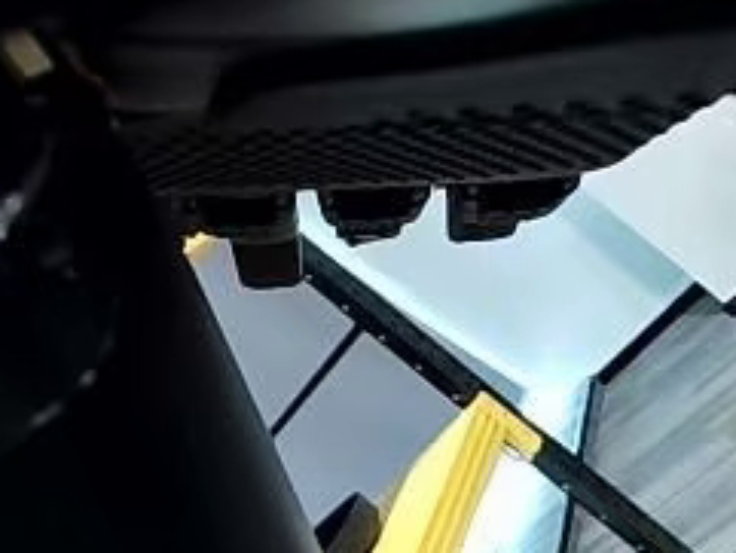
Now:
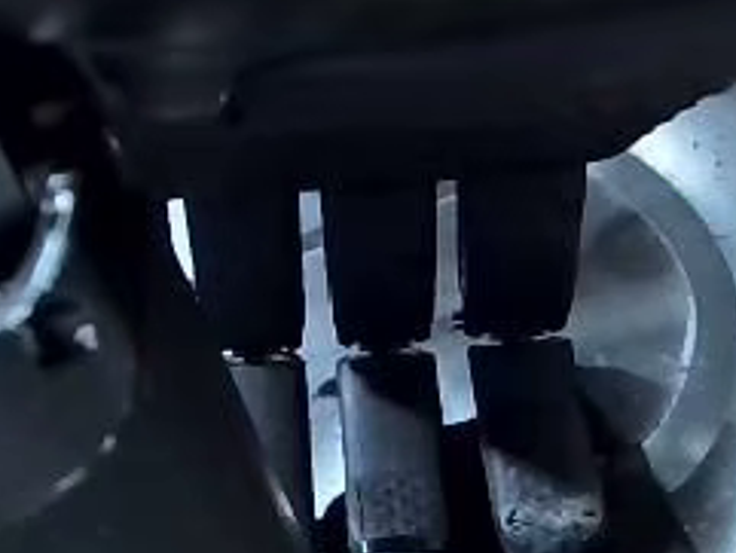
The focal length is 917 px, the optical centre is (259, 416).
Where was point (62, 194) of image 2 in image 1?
moved
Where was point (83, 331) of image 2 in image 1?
moved
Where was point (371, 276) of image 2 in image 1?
moved
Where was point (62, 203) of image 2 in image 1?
moved
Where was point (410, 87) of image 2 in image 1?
on the gripper
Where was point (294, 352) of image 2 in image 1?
out of view
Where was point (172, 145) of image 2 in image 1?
on the gripper
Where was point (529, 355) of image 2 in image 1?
out of view
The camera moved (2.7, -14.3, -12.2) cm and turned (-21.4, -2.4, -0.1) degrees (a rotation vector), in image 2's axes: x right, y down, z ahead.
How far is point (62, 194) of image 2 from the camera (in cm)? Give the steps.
In image 1: it moved, so can't triangulate
Estimated depth ≈ 6.3 cm
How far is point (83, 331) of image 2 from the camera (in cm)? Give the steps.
In image 1: it moved, so can't triangulate
Estimated depth ≈ 6.3 cm
